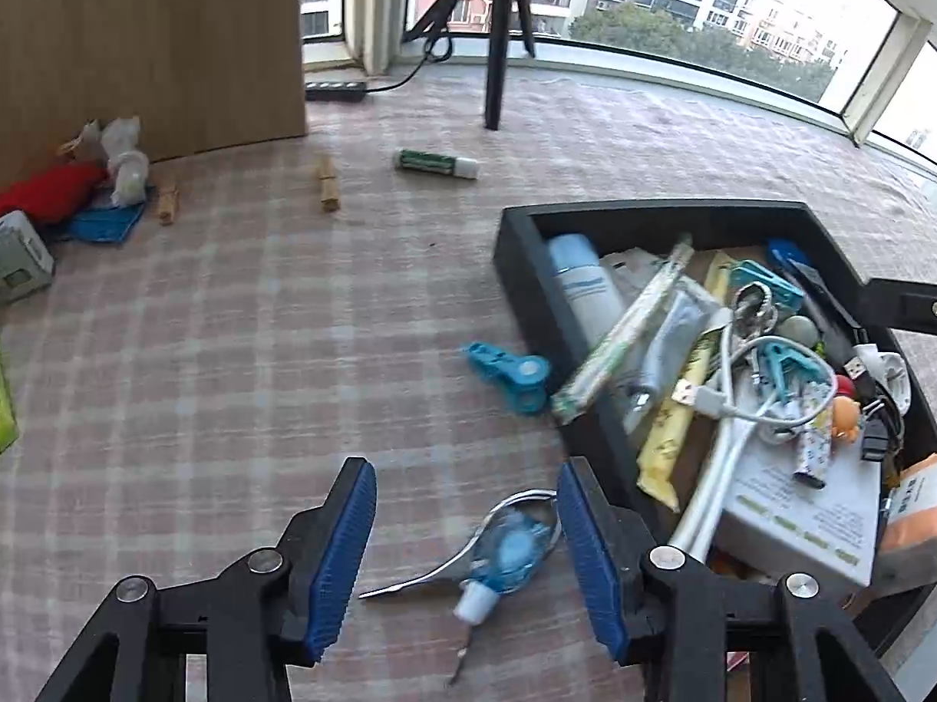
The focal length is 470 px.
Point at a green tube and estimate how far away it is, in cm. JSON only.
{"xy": [439, 163], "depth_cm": 34.6}
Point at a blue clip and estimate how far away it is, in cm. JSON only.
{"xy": [512, 374], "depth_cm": 24.4}
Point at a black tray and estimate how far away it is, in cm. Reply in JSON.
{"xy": [516, 253], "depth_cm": 27.3}
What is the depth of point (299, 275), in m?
0.289
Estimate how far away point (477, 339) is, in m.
0.281
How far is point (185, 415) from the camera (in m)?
0.230
